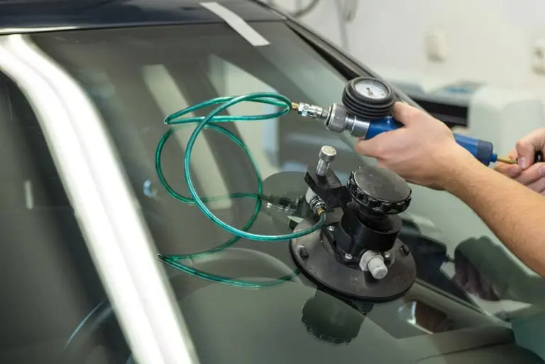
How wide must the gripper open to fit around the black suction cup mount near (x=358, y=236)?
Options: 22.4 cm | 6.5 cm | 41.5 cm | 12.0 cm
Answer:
12.0 cm
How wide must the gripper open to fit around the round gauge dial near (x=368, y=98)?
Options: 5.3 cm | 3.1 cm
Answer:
5.3 cm
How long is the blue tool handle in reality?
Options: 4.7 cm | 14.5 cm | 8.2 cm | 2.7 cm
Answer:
14.5 cm
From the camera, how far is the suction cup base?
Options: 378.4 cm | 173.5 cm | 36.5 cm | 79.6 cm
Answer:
79.6 cm
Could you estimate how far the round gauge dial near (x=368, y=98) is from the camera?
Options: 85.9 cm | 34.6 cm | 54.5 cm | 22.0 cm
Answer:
85.9 cm
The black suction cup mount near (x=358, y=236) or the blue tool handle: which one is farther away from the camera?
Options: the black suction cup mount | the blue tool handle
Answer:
the blue tool handle
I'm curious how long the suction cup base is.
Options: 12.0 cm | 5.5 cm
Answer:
12.0 cm
